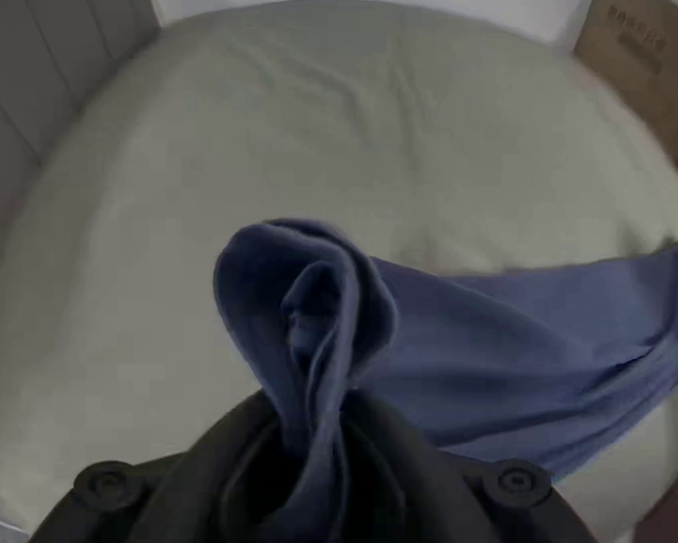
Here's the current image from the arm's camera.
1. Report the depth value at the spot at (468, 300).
Around 0.198m.
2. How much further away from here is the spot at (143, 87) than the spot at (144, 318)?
It's 0.173m farther away.
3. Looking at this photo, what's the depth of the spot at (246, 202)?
0.244m or so.
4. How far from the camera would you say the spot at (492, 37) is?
0.496m or so.
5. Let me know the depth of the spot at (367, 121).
Its depth is about 0.292m.
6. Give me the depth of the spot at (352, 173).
It's roughly 0.257m from the lens.
